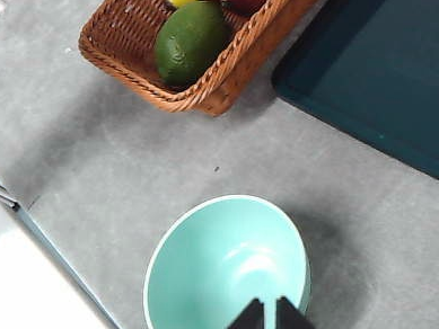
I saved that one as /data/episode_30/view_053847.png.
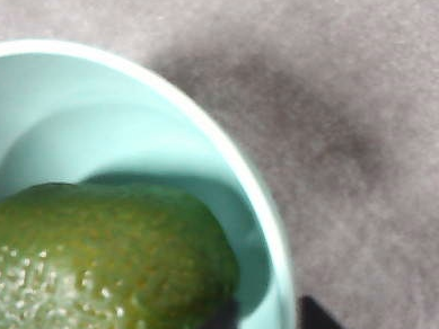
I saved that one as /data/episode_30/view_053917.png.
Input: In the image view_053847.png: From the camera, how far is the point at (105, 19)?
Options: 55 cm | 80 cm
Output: 55 cm
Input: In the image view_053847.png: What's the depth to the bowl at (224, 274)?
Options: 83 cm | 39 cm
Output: 39 cm
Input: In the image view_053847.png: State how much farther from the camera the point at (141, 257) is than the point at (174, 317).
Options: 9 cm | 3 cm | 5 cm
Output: 9 cm
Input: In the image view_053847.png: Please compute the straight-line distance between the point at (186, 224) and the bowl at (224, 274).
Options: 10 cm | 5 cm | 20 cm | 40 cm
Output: 5 cm
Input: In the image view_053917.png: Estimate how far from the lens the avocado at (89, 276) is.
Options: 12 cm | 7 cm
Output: 12 cm
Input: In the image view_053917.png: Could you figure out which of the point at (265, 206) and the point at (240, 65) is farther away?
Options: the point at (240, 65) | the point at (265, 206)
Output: the point at (240, 65)
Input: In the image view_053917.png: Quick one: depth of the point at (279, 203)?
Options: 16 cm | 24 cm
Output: 16 cm
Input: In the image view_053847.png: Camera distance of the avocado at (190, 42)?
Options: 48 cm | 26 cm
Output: 48 cm
